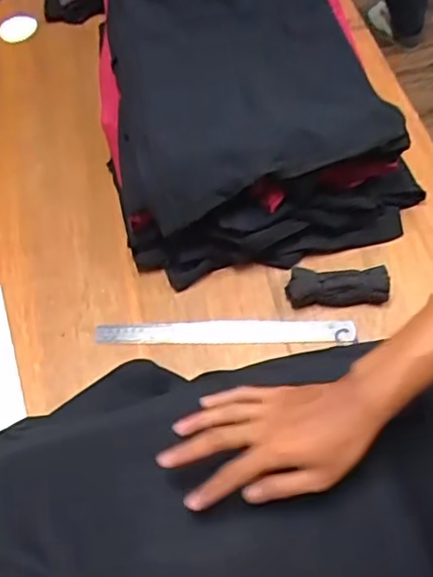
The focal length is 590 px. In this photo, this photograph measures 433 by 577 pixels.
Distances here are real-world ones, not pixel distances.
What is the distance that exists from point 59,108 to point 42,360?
43.4cm

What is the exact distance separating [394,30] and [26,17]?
159.7 centimetres

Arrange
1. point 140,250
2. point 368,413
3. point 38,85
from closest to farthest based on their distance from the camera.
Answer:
point 368,413
point 140,250
point 38,85

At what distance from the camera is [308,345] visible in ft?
2.406

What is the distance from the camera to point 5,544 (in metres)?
0.524

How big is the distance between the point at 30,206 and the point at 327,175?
423 millimetres

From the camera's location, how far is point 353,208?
78.7 cm

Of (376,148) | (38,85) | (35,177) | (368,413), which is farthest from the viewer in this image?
(38,85)

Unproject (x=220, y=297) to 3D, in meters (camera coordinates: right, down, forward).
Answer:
(0.007, 0.015, 0.776)

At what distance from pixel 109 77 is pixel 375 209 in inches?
16.97

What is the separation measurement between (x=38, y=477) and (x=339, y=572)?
353mm

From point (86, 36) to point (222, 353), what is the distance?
25.21 inches

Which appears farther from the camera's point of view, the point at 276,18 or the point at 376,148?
the point at 276,18

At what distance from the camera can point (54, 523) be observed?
1.777 ft

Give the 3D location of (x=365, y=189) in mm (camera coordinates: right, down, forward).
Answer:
(196, -125, 788)

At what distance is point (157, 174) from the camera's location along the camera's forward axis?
29.82 inches

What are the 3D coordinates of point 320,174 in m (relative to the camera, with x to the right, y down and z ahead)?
(0.129, -0.135, 0.747)

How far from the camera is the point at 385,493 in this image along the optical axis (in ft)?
2.208

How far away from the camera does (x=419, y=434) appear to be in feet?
2.229

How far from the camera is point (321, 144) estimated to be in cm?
72.4

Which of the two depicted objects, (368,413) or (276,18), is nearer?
(368,413)

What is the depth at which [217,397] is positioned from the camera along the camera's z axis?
0.548 meters
